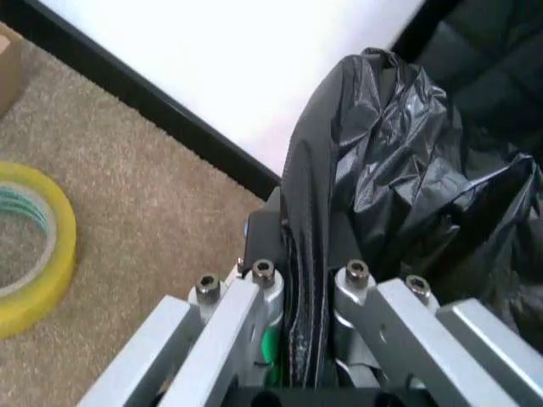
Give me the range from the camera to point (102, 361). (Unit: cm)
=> 28.9 centimeters
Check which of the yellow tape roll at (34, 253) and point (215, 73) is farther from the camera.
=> point (215, 73)
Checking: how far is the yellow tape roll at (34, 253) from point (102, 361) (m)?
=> 0.111 meters
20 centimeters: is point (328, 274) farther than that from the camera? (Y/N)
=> N
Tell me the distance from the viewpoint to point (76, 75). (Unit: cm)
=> 38.0 centimeters
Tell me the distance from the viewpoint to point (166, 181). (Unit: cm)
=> 39.8 centimeters
